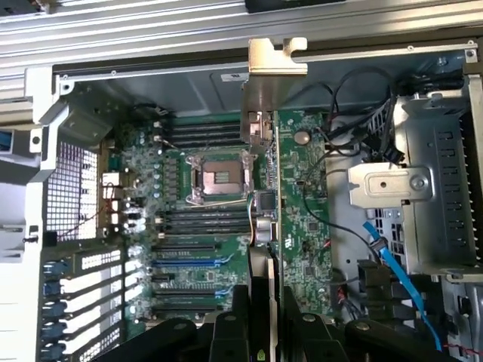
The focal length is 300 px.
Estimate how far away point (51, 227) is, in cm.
29.6
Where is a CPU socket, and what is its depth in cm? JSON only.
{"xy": [222, 176], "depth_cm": 41.6}
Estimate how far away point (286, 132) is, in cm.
41.5
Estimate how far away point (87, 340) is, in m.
0.33
